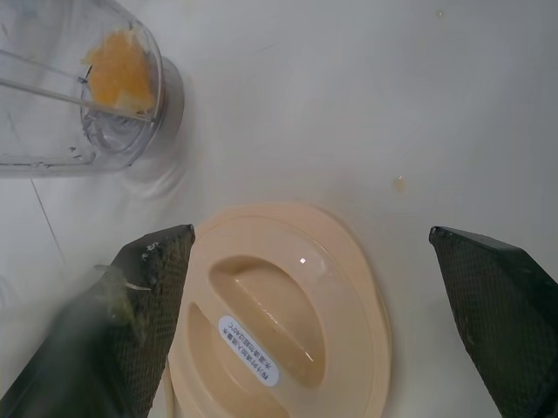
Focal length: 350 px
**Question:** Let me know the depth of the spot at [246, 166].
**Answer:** around 187 mm

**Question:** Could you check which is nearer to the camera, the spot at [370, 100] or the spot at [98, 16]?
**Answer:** the spot at [370, 100]

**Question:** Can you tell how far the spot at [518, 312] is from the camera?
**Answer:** around 65 mm

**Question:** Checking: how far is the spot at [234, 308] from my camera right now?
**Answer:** around 162 mm

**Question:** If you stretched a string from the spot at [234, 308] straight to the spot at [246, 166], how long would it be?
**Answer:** around 75 mm

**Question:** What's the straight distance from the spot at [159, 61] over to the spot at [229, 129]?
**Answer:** around 59 mm

